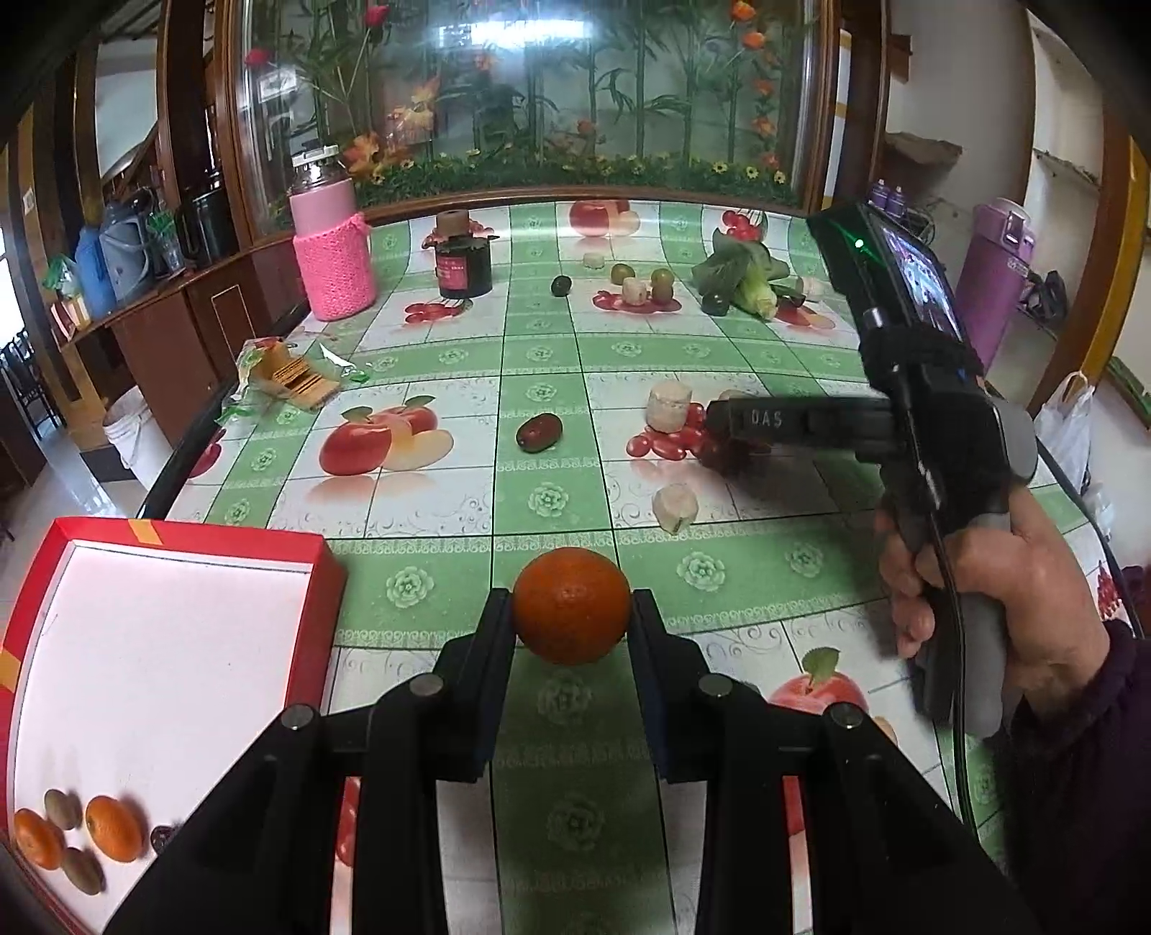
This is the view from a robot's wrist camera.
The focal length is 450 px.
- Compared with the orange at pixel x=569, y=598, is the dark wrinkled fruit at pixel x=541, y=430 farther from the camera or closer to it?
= farther
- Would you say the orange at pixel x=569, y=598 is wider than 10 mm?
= yes
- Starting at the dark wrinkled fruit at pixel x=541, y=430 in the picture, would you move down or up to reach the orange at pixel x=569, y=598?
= down
